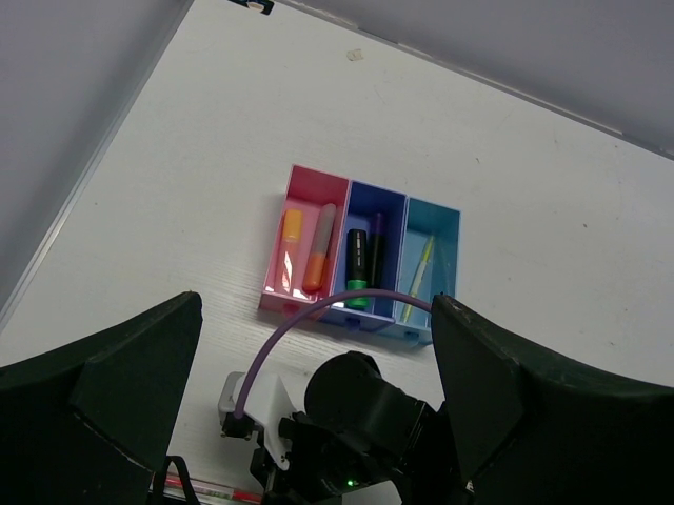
Pixel (x=167, y=150) is how far from the camera, in mm? Leave out the unit. Answer: 549
Work out how far pixel (x=453, y=141) is from the camera's viewpoint. In mm, please. Leave out the unit. Answer: 664
Which one is more distant from the lens: pixel (x=79, y=312) or pixel (x=581, y=490)? Answer: pixel (x=79, y=312)
Is pixel (x=18, y=341) more remote from the camera than pixel (x=219, y=167)? Answer: no
Estimate the camera's range to pixel (x=290, y=274). In mm, please. Leave out the unit. Answer: 515
